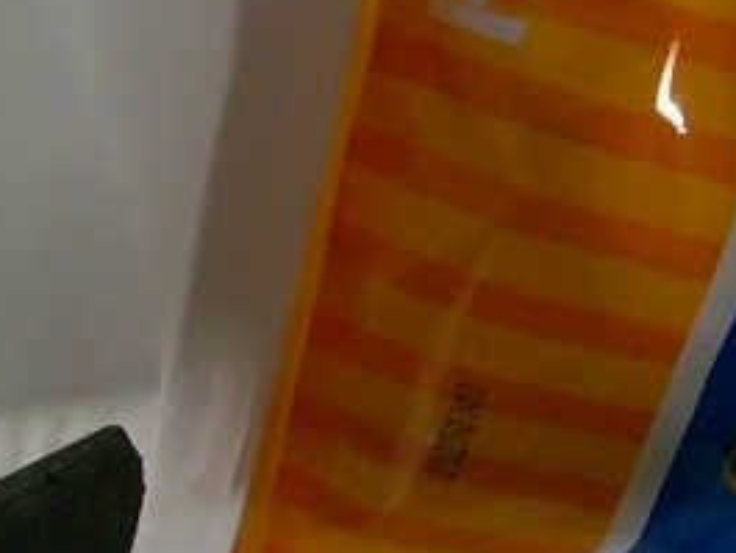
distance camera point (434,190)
Maybe 5.3 inches.
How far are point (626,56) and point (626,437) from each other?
Approximately 2.0 inches.
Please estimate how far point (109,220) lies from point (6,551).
Just about 2.1 inches.
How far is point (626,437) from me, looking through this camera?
Close to 5.6 inches.
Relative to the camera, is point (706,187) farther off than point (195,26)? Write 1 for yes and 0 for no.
0
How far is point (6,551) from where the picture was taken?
4.6 inches or so.
